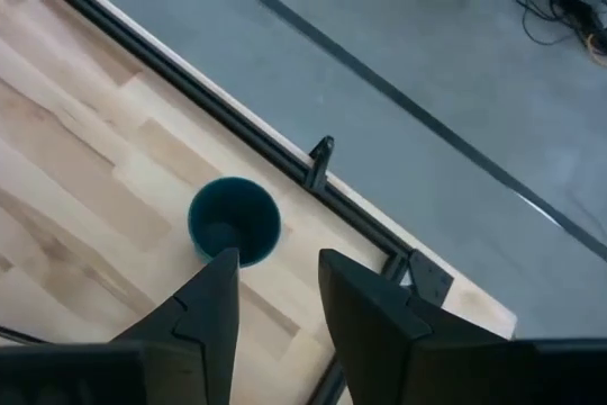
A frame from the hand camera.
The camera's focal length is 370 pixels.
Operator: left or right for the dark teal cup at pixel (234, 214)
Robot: left
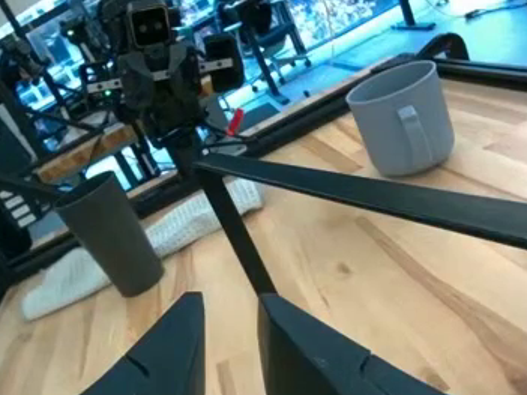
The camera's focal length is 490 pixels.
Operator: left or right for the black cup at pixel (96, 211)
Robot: left
